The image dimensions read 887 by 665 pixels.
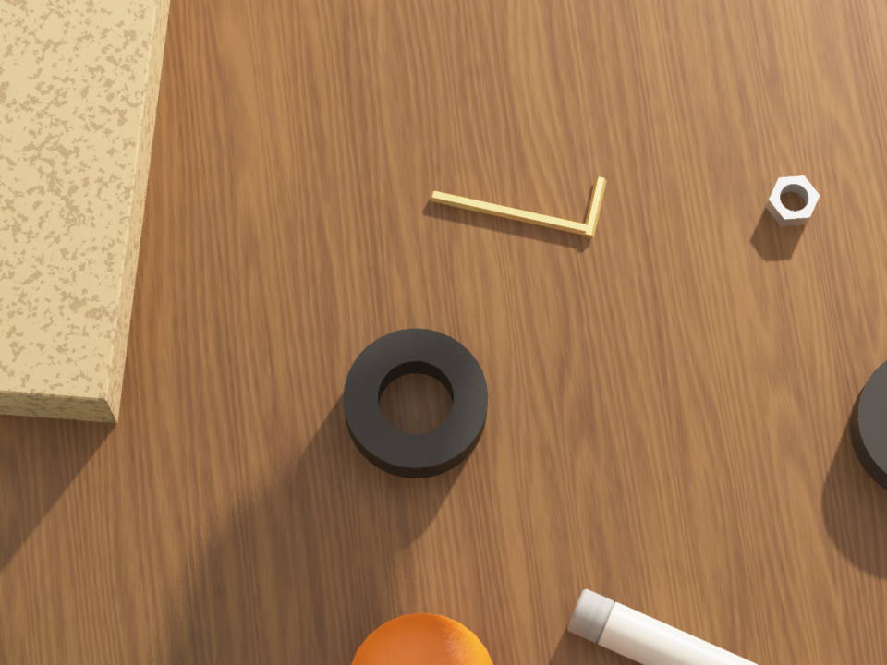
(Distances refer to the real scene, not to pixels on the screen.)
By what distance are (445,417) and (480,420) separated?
0.081ft

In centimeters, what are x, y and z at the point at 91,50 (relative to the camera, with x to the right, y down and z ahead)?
(-15.1, -12.1, 100.8)

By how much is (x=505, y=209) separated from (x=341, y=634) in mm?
199

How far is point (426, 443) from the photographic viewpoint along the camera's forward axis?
97.8cm

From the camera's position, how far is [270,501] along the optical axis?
0.989 m

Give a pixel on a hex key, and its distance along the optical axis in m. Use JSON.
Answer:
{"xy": [531, 216], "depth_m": 1.023}

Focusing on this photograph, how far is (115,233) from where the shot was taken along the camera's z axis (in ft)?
3.227

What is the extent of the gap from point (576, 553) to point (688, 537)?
0.048 meters

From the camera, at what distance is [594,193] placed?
1.027 m

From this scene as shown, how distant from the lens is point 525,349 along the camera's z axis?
3.314 ft

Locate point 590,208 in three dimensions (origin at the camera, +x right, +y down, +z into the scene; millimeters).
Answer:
(64, -54, 1025)

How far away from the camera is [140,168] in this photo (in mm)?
1007

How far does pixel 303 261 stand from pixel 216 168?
0.058m

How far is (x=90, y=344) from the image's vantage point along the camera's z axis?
969 millimetres

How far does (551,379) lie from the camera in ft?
3.302
